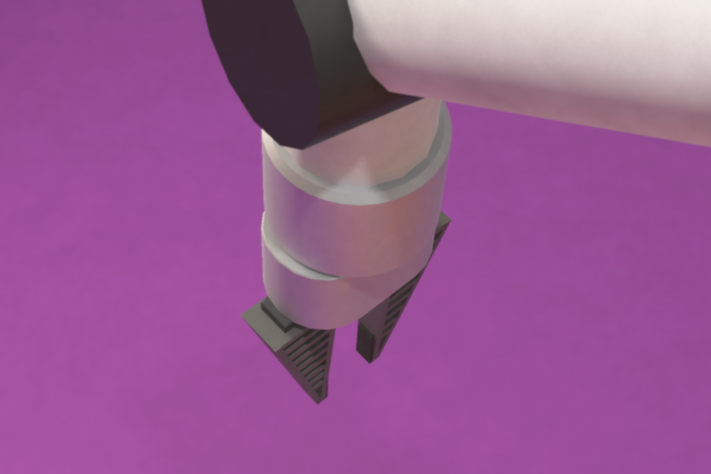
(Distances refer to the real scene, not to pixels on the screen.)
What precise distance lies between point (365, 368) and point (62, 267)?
18.32 inches

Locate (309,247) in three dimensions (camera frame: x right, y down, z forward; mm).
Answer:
(-18, 4, 556)

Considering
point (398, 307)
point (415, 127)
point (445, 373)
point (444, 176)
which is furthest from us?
point (445, 373)

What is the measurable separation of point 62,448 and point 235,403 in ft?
0.69

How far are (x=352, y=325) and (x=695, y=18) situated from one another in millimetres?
1505

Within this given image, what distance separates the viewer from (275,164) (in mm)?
531

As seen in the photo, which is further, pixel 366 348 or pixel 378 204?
pixel 366 348

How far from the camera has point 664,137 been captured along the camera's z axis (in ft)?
1.17

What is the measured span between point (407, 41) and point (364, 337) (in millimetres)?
308

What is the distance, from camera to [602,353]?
1749 mm

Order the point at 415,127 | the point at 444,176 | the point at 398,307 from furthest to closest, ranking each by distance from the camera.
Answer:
the point at 398,307
the point at 444,176
the point at 415,127

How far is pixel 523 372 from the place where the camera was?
173.3cm

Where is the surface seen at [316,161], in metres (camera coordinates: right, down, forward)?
(-0.014, -0.028, 0.518)

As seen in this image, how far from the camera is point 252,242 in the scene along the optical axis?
1.95 meters

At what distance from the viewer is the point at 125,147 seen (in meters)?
2.14

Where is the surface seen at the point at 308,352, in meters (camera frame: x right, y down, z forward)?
(-0.021, 0.052, 0.637)

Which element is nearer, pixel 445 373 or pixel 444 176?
pixel 444 176

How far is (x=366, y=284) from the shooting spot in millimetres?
586

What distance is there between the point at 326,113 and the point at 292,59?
20 millimetres

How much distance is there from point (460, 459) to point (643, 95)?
4.338 ft

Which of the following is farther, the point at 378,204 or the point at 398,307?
the point at 398,307

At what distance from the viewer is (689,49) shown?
322mm

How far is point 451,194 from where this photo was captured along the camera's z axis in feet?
6.59
